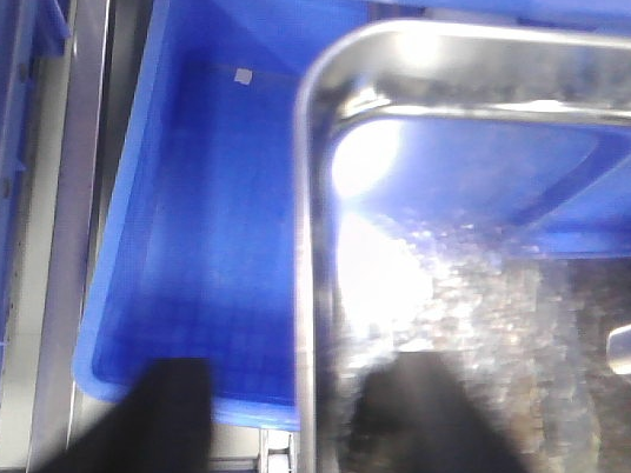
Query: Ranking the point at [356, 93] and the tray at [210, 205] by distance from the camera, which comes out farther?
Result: Farther: the tray at [210, 205]
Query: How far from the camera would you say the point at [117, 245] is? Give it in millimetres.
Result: Depth: 431 mm.
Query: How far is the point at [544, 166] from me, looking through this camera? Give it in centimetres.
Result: About 18.0 cm from the camera.
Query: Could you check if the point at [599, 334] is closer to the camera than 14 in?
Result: yes
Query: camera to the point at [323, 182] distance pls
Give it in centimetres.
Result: Approximately 15.5 cm.
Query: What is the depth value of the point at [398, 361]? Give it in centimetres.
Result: It's about 11.1 cm away.
